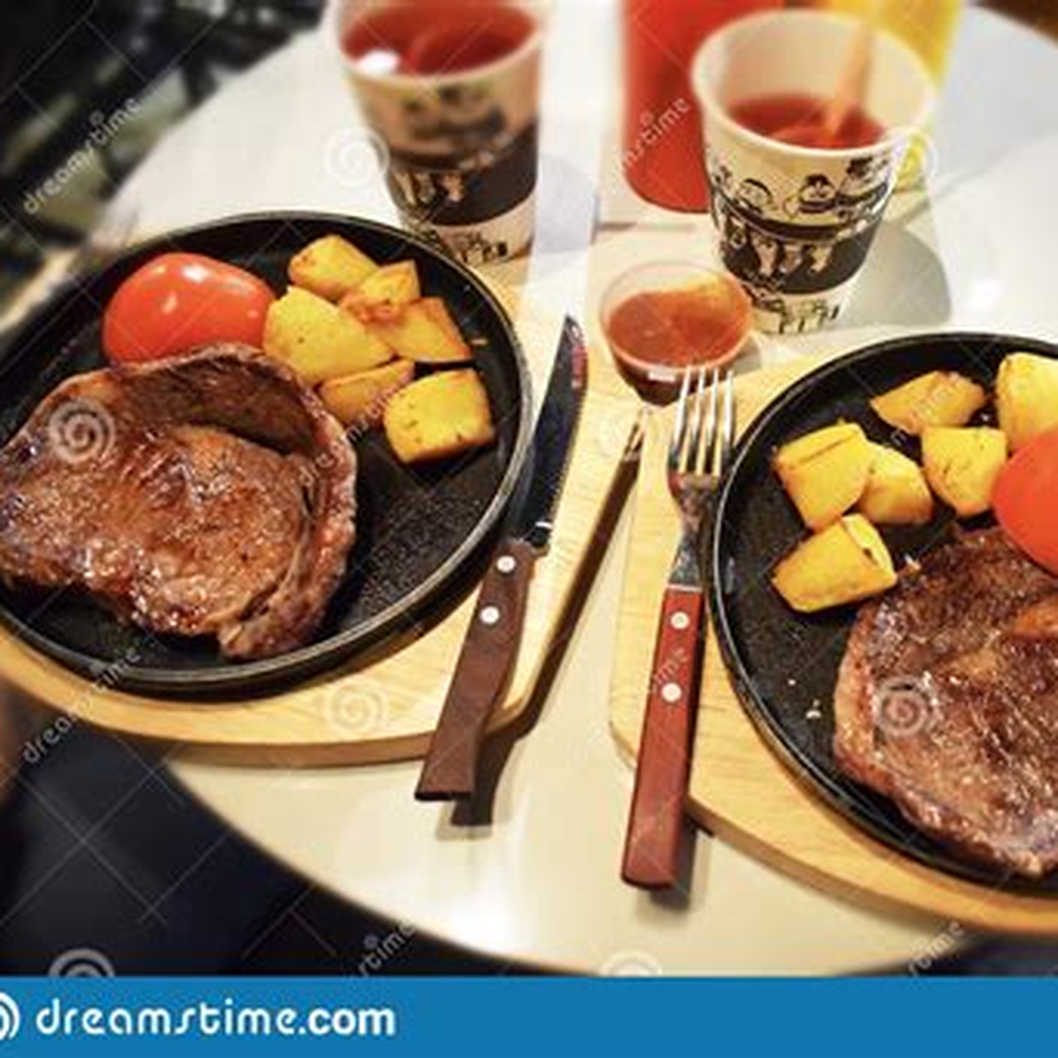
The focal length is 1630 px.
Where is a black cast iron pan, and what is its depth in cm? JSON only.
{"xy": [815, 645], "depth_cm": 63.3}
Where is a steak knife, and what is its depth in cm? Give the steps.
Position in the image: (505, 583)
Opposite edges: (443, 799), (580, 329)
Apparent span = sqrt((580 - 443)**2 + (799 - 329)**2) = 490 px
Real span ~ 18.8 cm
Distance = focal length * real span / apparent span = 1630 * 18.8 / 490 = 62.5 cm
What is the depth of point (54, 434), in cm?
64.2
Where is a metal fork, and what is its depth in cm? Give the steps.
Position in the image: (679, 635)
Opposite edges: (648, 883), (709, 369)
Apparent span = sqrt((709 - 648)**2 + (883 - 369)**2) = 518 px
Real span ~ 19.4 cm
Distance = focal length * real span / apparent span = 1630 * 19.4 / 518 = 61.0 cm
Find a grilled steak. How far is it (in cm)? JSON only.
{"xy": [1044, 706], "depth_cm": 59.6}
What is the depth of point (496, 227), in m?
0.731
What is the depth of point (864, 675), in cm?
59.5
